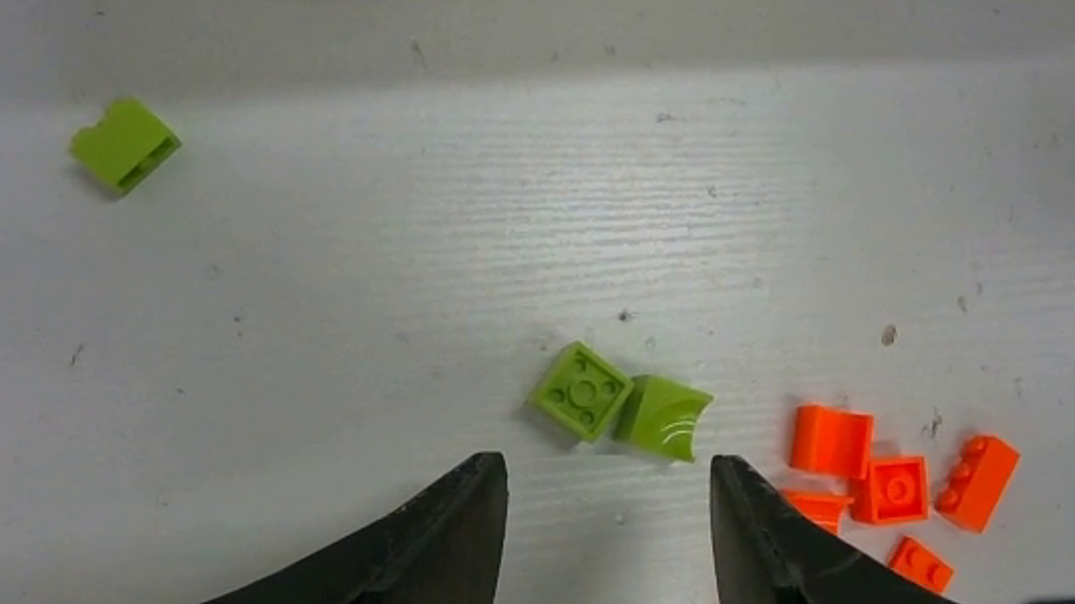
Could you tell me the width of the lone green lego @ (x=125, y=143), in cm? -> 1.6 cm
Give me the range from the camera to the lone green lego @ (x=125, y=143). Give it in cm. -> 14.8 cm
